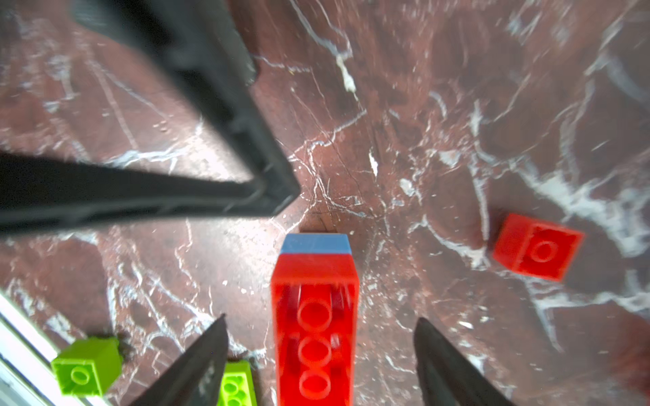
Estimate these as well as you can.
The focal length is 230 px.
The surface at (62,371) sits 17.1 cm from the camera.
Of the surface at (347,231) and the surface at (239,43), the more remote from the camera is the surface at (347,231).
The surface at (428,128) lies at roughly 14.6 cm from the camera.
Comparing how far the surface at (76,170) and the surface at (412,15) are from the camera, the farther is the surface at (412,15).
